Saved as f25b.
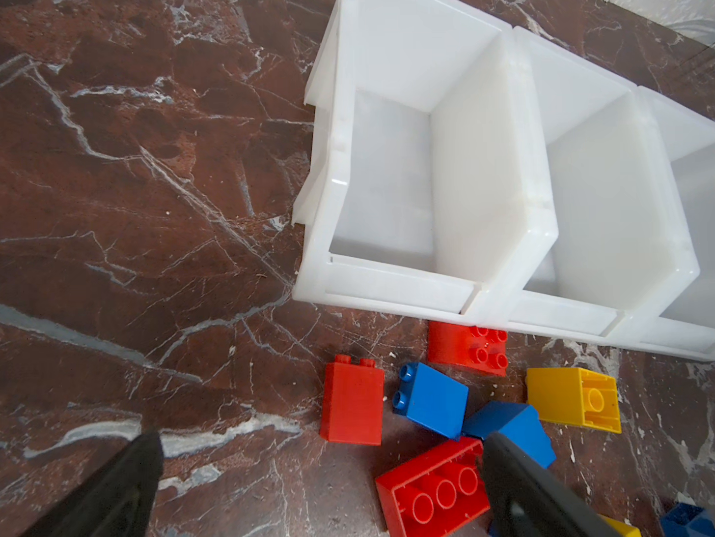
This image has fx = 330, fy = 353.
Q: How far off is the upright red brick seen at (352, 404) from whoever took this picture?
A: 0.187 metres.
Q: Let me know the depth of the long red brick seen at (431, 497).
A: 0.184 metres.
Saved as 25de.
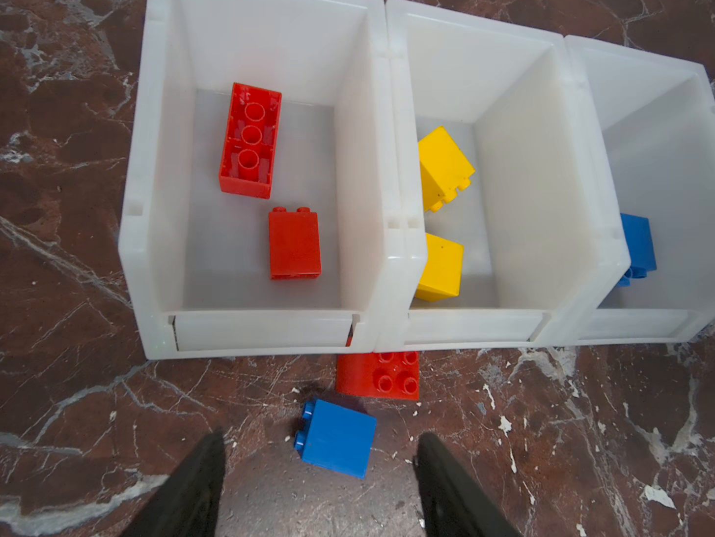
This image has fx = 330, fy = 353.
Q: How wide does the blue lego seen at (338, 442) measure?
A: 0.042 metres.
